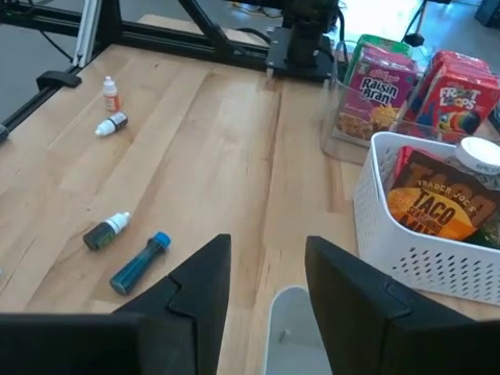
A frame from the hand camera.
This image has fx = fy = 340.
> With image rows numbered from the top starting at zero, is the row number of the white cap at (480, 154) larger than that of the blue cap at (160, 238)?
No
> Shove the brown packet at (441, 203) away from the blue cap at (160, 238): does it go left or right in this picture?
Right
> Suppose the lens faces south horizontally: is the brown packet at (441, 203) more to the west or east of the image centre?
West
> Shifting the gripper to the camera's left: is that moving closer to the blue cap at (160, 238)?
Yes
